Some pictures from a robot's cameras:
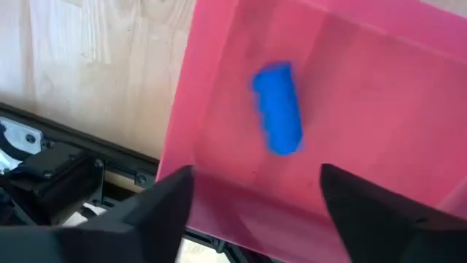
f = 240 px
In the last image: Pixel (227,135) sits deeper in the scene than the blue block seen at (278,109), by 4.9 centimetres.
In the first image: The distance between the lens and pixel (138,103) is 21.9 centimetres.
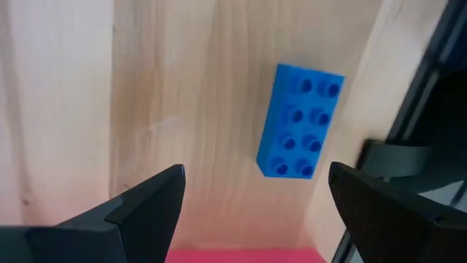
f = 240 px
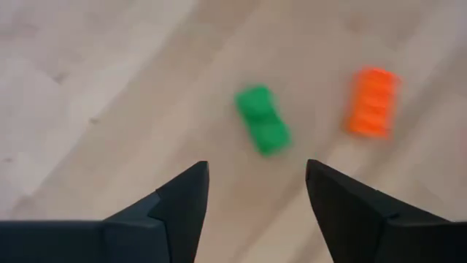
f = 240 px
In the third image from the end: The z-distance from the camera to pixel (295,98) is 17.6 centimetres.
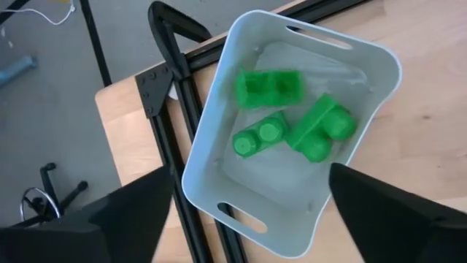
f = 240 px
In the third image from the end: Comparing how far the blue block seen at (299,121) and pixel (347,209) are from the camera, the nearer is pixel (347,209).
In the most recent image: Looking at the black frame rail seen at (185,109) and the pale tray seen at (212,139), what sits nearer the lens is the pale tray.
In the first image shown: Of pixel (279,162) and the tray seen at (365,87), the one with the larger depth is pixel (279,162).
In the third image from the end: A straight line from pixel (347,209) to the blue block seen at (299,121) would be 5.1 centimetres long.
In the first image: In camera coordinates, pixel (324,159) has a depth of 21.9 centimetres.
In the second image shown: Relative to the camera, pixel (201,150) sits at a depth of 14.6 centimetres.
